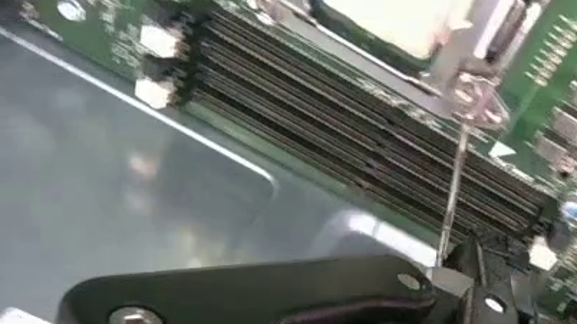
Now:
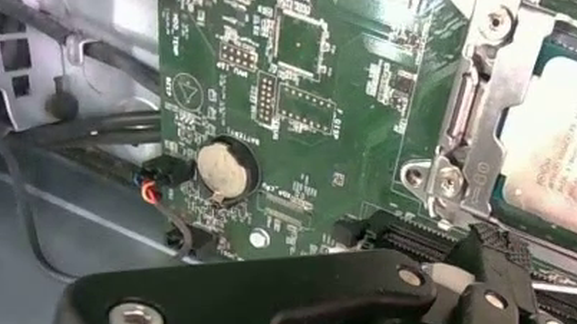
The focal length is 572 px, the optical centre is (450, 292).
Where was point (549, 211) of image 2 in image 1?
[363, 17]
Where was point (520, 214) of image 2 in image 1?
[339, 18]
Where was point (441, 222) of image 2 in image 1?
[261, 16]
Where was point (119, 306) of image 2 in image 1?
on the gripper
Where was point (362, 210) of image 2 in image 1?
out of view
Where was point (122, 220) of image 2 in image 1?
out of view
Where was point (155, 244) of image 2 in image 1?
out of view
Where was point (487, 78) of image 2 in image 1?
out of view
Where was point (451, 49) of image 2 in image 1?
out of view
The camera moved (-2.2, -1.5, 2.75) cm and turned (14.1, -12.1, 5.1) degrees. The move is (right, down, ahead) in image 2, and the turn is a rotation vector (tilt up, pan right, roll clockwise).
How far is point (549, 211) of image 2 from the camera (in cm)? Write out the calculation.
In image 1: (363, 17)
Lens distortion: small
Without the rotation = (363, 17) rotated by (-14.1, 12.1, -5.1) degrees = (471, 180)
Parallax in x = 471 - 549 = -78 px
Pixels from centre = 471 - 450 = 21 px
Depth = (focal length * move right - pixels from centre * move ahead) / parallax = (572 * (-2.2) - 21 * 2.75) / (-78) = (-1258.4 - 57.75) / (-78) = -1316.15 / (-78) = 16.9 cm
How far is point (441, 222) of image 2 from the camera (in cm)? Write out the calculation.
In image 1: (261, 16)
Lens distortion: small
Without the rotation = (261, 16) rotated by (-14.1, 12.1, -5.1) degrees = (383, 193)
Parallax in x = 383 - 441 = -58 px
Pixels from centre = 383 - 450 = -67 px
Depth = (focal length * move right - pixels from centre * move ahead) / parallax = (572 * (-2.2) - (-67) * 2.75) / (-58) = (-1258.4 - (-184.25)) / (-58) = -1074.15 / (-58) = 18.5 cm
